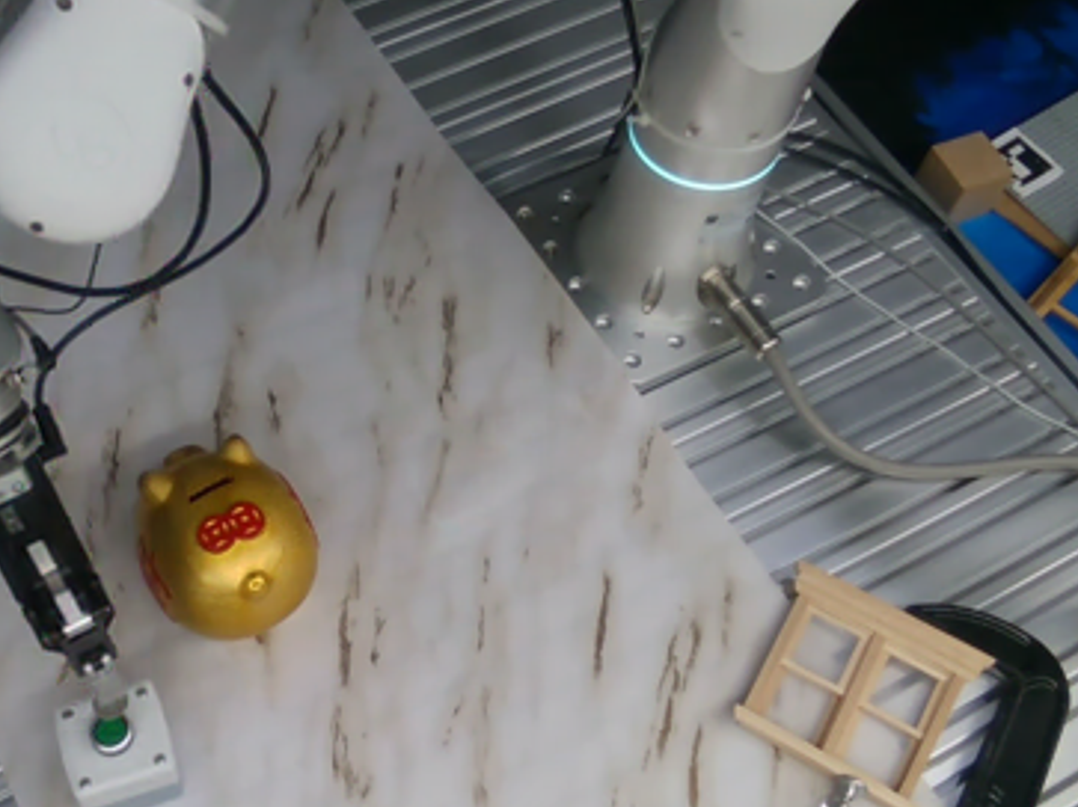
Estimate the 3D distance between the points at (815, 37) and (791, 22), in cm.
3.5
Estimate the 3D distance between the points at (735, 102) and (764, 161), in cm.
9.0
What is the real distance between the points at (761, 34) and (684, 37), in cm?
6.5
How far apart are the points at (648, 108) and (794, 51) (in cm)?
12.7
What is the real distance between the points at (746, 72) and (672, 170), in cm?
11.6
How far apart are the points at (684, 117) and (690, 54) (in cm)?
5.4
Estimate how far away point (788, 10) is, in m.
0.914
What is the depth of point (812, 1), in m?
0.911
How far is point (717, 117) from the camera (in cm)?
101.1
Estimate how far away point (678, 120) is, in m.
1.032
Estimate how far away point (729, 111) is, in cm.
100.4
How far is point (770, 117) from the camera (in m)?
1.015
